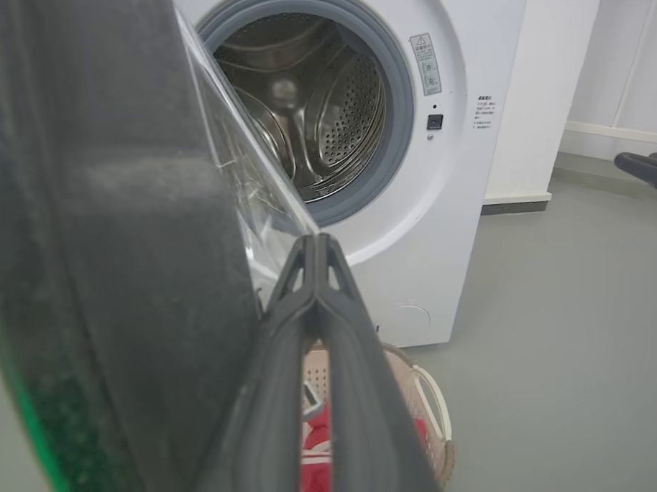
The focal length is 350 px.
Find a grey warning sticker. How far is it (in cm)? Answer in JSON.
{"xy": [423, 47], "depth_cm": 47.5}
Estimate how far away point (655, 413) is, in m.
0.61
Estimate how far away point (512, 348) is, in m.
0.76
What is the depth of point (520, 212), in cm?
133.4
